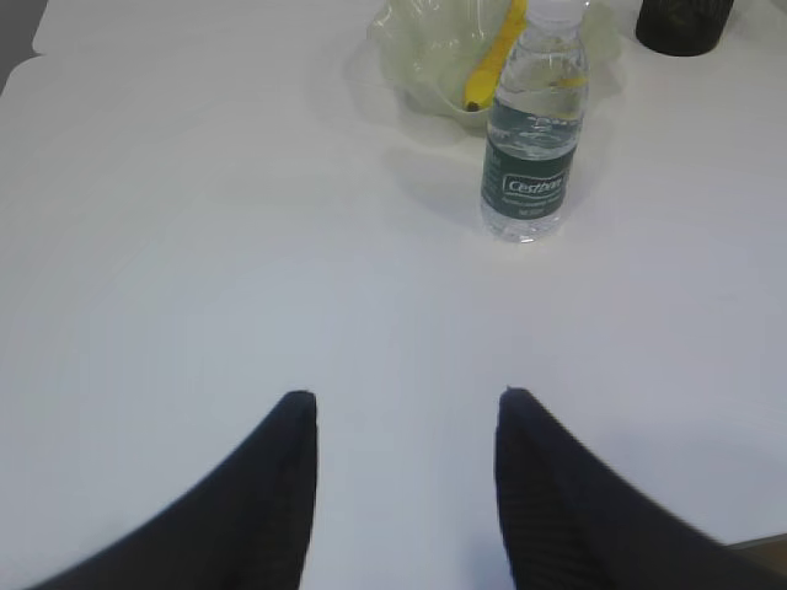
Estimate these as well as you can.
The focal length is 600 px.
Q1. how far the banana from gripper fingers
a: 764mm b: 434mm c: 247mm
A1. b

Q2. how far the bottle at pixel (x=536, y=113) from gripper fingers
a: 165mm b: 285mm
A2. b

